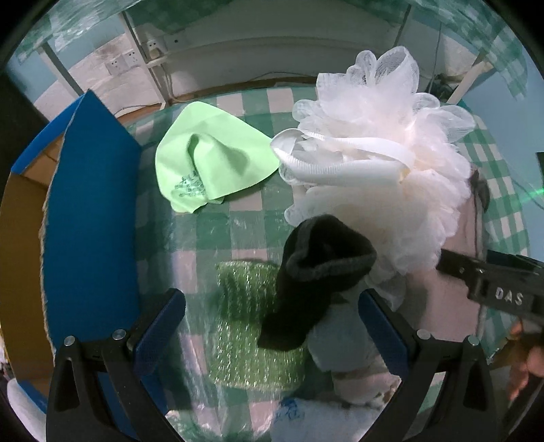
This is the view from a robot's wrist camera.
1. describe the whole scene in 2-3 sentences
A green and white checked cover holds several soft items, including a light green cloth, a textured green piece, a crumpled black item and a big white mesh pouf. A blue box with an open brown interior stands on the left, and dark gripper fingers come in from the bottom. Part of a person's hand and a dark device marked ROKAE show at the right edge.
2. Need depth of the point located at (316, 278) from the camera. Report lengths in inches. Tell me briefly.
I'd estimate 3.4 inches.
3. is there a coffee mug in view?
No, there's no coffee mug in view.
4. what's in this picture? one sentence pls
Two dark gripper fingers reach over an assortment of cloths and a white mesh bath pouf on a green checked surface, with a blue-sided box at the left.
